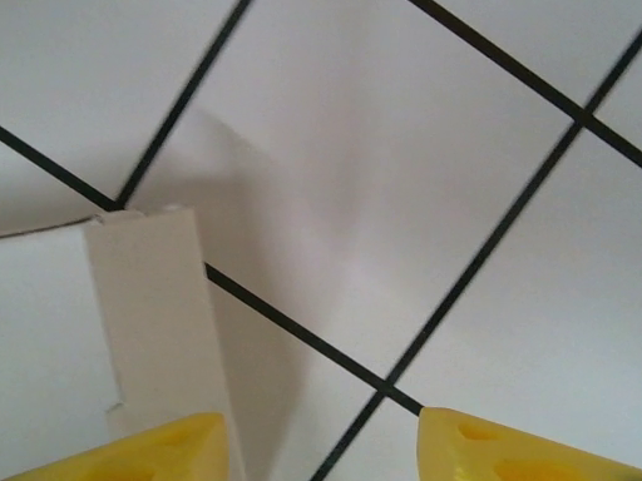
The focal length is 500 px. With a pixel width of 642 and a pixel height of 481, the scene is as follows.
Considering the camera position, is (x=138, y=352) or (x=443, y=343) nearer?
(x=138, y=352)

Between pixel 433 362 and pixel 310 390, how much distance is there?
4.0 centimetres

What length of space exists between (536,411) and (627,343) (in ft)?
0.115

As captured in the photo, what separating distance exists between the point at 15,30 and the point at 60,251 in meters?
0.066

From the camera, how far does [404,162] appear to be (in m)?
0.148

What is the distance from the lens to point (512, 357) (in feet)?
0.506

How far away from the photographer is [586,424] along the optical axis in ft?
0.515

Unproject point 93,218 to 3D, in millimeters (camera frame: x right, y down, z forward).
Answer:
(-70, -7, 150)

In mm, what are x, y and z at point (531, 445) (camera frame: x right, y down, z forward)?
(31, 30, 73)

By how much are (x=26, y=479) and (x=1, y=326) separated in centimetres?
10.8

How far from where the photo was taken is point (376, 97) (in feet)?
0.477

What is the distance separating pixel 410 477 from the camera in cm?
15.9

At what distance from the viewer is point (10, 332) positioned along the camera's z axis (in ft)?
0.504

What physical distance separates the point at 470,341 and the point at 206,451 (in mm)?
100

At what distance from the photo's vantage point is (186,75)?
0.145 metres

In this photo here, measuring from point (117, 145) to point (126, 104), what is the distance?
0.012 metres

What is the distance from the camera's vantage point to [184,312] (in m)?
0.133

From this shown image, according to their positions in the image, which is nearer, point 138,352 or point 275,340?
point 138,352

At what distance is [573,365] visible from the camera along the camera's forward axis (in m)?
0.155

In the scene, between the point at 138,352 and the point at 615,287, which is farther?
the point at 615,287

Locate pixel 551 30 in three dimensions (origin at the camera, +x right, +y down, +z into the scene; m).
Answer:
(0.066, -0.060, 0.143)
